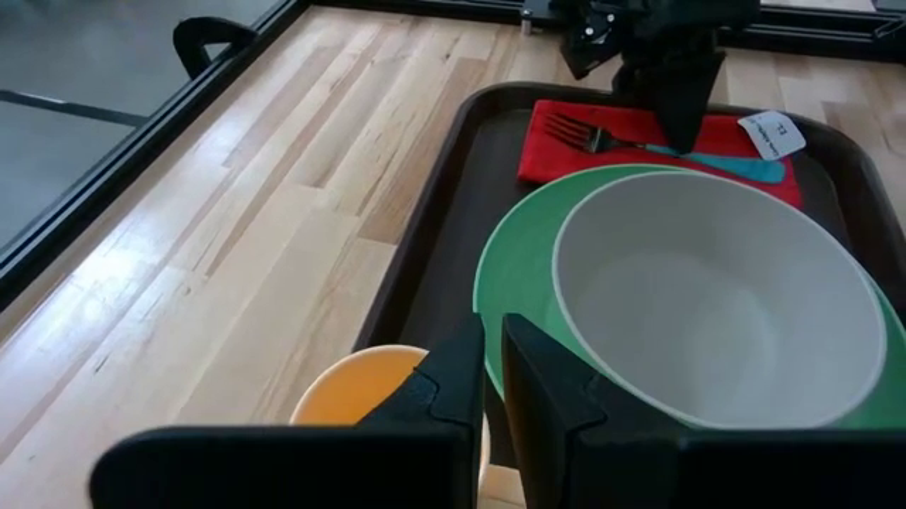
Would a person facing the camera need to reach to their right to get the white tag @ 772,135? Answer in JSON.
=> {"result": "no"}
Which of the image's two halves, right or left, should you print if you want the white tag @ 772,135 in the print? Answer in JSON.
=> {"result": "right"}
